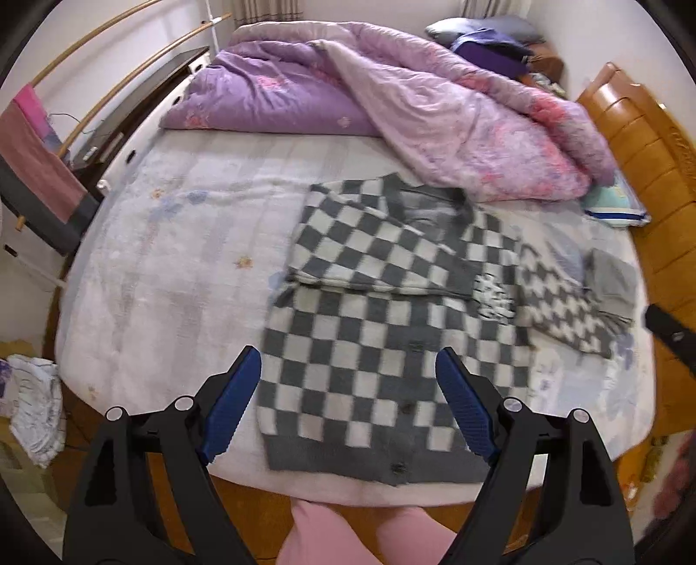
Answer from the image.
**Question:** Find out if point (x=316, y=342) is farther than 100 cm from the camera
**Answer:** No

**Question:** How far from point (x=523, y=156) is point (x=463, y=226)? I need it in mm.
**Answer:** Looks like 299 mm.

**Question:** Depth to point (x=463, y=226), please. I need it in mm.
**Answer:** I'd estimate 592 mm.

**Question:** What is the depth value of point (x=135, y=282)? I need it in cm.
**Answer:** About 49.8 cm from the camera.

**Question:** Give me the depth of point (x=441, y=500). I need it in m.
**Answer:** The depth is 0.377 m.

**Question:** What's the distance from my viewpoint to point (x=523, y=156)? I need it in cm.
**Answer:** It's 56.2 cm away.

